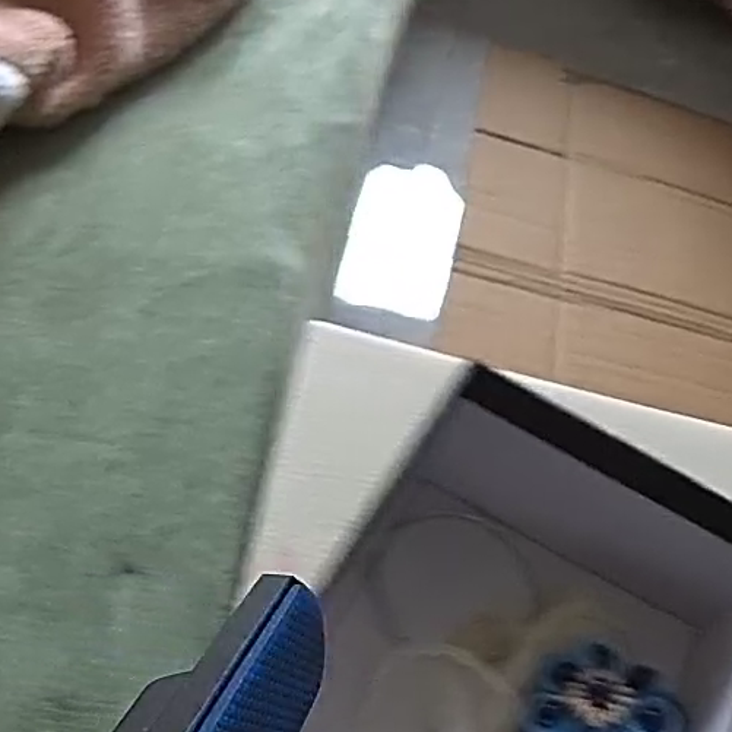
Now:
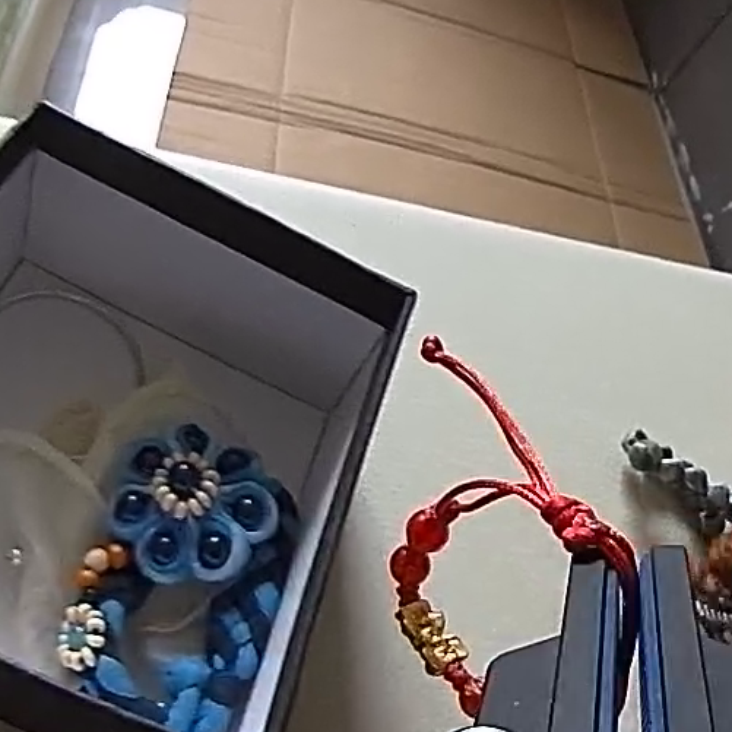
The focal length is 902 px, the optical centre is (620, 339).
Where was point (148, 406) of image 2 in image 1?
[561, 626]
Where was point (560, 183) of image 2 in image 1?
out of view
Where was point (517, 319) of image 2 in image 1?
out of view
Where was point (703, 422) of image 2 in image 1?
out of view
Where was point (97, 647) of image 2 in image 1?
out of view
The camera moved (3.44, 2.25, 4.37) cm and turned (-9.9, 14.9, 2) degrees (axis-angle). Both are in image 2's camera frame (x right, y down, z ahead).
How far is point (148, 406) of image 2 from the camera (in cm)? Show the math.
In image 1: (561, 626)
Lens distortion: too large to triangulate
Depth: about 18.8 cm
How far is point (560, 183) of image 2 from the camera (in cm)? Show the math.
In image 1: out of view, so can't triangulate
Depth: about 108.3 cm
